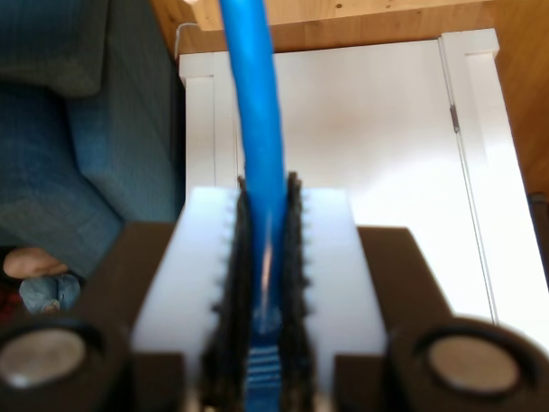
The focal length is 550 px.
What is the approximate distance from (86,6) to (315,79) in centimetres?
98.1

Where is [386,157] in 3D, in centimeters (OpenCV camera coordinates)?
(36.7, -16.0, 179.7)

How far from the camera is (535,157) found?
9.143ft

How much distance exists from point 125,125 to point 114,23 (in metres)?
0.24

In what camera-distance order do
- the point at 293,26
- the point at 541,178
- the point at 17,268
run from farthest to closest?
the point at 541,178 → the point at 17,268 → the point at 293,26

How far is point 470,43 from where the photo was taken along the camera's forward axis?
197.3 centimetres

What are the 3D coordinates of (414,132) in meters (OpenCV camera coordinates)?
(0.466, -0.244, 1.829)

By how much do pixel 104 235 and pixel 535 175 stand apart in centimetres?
251.1

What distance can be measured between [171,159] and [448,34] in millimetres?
1099

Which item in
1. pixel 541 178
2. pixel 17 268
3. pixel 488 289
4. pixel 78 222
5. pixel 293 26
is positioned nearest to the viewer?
pixel 78 222

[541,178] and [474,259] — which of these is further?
[541,178]

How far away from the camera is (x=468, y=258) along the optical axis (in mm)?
1655

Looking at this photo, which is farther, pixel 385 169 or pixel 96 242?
pixel 385 169

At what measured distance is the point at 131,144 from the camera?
1.28m

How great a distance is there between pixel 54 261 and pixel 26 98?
1.44 meters

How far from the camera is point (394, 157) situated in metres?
1.80

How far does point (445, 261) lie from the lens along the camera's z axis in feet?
5.43

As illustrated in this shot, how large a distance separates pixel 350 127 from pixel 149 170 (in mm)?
741

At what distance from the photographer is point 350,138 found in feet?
6.00

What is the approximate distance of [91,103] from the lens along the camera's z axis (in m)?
1.15

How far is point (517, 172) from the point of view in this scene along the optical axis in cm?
176.0

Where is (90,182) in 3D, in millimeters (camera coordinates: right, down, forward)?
(-373, -48, 1125)
